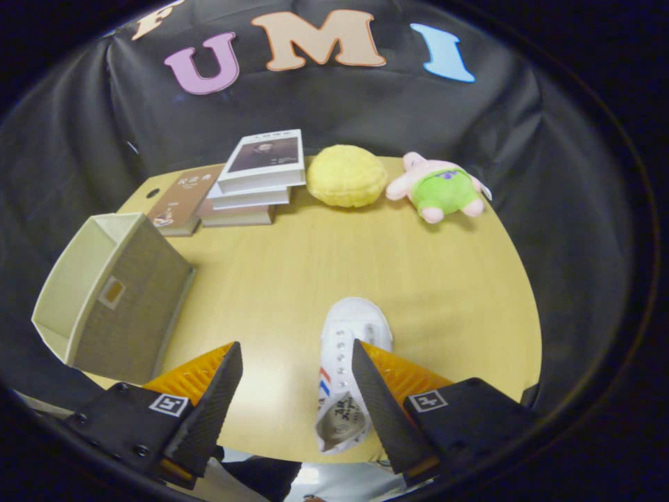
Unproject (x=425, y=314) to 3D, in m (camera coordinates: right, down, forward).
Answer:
(0.140, 0.107, 0.314)

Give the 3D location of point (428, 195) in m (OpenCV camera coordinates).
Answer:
(0.182, -0.120, 0.398)

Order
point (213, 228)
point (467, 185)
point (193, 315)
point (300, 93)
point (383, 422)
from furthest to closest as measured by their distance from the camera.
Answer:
1. point (300, 93)
2. point (213, 228)
3. point (467, 185)
4. point (193, 315)
5. point (383, 422)

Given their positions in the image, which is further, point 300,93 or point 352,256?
point 300,93

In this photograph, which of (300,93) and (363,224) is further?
(300,93)

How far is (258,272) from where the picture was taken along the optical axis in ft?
1.21

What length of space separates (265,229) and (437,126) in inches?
26.19

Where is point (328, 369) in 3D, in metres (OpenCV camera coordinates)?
(-0.002, 0.138, 0.206)

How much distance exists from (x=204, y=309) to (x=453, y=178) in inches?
20.60

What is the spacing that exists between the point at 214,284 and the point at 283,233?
170 mm

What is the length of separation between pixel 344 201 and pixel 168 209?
416 millimetres

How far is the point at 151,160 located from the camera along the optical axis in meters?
0.70

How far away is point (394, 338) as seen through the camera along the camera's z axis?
11.58 inches

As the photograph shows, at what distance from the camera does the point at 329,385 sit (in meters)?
0.19

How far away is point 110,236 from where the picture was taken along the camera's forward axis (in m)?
0.28

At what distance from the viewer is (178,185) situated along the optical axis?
523mm

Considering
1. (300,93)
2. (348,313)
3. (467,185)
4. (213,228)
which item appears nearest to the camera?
(348,313)

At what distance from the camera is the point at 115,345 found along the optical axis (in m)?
0.16

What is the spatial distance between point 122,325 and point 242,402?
0.20 m

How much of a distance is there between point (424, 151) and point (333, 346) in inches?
30.13

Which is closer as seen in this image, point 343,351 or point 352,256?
point 343,351

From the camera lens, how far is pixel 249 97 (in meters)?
0.57

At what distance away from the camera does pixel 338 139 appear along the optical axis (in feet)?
2.34
